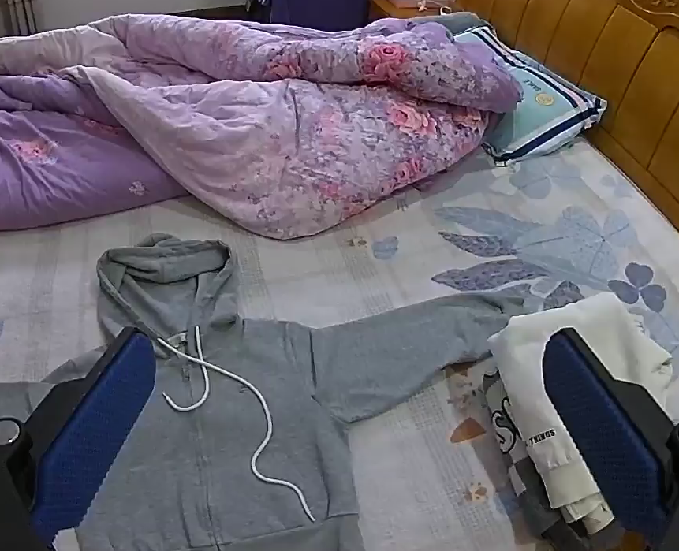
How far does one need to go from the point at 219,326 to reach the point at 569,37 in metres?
1.303

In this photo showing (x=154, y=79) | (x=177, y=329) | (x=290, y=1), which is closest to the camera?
(x=177, y=329)

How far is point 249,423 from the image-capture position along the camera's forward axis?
0.737 m

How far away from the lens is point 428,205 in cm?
110.4

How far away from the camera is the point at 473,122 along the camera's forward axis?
112.1cm

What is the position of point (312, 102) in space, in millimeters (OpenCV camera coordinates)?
(-63, -396, 1074)

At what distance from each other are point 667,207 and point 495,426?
0.826 m

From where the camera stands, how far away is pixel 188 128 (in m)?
0.969

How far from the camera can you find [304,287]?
93.1 cm

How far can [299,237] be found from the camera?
101.2cm

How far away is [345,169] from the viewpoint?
998 millimetres

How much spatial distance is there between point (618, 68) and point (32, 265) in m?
1.566

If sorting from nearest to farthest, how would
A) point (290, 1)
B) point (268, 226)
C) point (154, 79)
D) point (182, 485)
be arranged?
point (182, 485) < point (268, 226) < point (154, 79) < point (290, 1)

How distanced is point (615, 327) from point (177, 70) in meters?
1.278

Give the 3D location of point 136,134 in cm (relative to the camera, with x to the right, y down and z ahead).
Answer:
(-45.7, -30.4, 99.3)

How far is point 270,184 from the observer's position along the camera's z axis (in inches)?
39.28

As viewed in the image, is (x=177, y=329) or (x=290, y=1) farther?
(x=290, y=1)

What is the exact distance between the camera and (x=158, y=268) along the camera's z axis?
2.906ft

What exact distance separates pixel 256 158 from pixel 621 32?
3.505 ft

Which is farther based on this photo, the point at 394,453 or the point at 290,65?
the point at 290,65

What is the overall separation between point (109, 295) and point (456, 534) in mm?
724

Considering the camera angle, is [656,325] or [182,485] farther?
[656,325]

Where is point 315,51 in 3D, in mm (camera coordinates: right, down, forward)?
(-62, -548, 1111)
